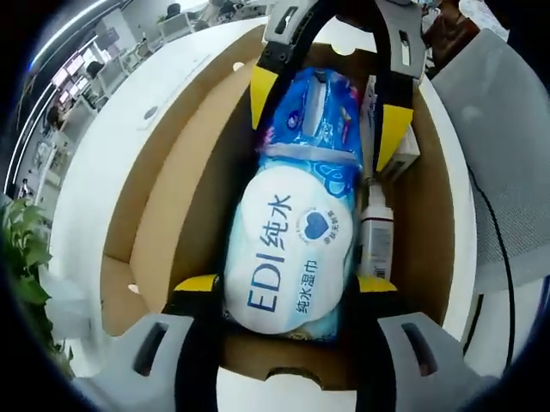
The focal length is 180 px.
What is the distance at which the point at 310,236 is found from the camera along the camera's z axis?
99 mm

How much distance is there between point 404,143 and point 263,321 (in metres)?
0.165

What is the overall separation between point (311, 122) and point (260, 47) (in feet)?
0.464

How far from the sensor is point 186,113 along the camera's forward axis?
22.3 centimetres

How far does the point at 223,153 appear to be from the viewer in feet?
0.373

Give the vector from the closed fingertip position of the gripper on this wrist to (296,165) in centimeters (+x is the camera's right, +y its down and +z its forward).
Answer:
(1.3, -7.6, 1.0)

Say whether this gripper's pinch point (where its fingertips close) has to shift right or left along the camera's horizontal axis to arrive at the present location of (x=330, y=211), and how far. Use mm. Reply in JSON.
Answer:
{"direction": "right", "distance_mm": 30}

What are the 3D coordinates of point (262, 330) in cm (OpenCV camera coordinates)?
(-1.2, 7.8, 8.8)

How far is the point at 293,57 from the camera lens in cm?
9.4

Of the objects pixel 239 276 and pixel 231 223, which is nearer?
pixel 239 276

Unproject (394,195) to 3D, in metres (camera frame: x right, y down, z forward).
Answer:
(0.113, -0.004, 0.161)

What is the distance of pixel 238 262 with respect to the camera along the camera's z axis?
10.2 cm

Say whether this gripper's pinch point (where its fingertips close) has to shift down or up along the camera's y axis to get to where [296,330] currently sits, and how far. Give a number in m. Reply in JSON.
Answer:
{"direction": "down", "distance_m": 0.030}

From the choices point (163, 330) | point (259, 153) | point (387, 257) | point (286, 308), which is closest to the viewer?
point (163, 330)

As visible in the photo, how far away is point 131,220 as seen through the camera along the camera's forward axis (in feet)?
0.540

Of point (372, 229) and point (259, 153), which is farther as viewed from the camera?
point (259, 153)

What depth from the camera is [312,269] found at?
93 mm

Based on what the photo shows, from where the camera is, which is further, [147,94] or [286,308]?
[147,94]

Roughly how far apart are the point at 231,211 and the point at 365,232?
0.107 metres

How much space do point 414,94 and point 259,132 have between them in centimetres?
16.2

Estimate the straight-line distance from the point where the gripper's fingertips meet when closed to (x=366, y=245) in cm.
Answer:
7.1

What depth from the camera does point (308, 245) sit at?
97 millimetres

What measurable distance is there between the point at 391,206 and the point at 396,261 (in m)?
0.056

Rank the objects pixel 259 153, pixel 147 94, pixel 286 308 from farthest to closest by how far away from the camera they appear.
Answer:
pixel 147 94 > pixel 259 153 > pixel 286 308

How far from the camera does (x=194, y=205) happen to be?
9.5 cm

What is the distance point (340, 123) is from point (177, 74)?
1.534 feet

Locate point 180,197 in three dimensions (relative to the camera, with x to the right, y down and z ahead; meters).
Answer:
(-0.067, -0.001, 0.107)
